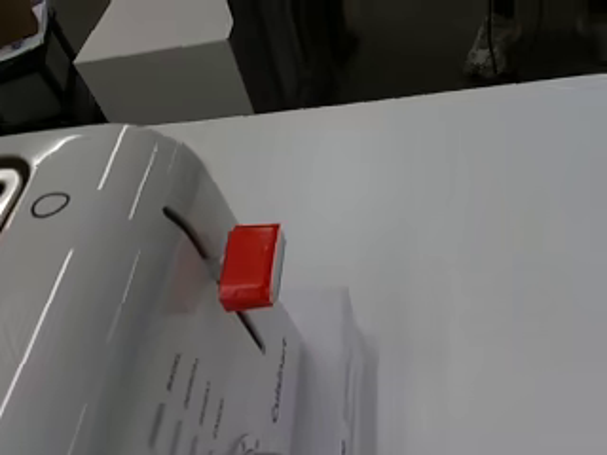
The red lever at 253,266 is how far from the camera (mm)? 218 mm
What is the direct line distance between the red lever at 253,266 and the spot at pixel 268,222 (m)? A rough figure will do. 0.28 m
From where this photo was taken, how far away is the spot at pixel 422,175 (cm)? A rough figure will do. 50 cm
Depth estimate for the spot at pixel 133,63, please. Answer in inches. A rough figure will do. 52 in
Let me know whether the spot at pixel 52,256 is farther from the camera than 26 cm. Nope
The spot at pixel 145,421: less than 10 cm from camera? Nope
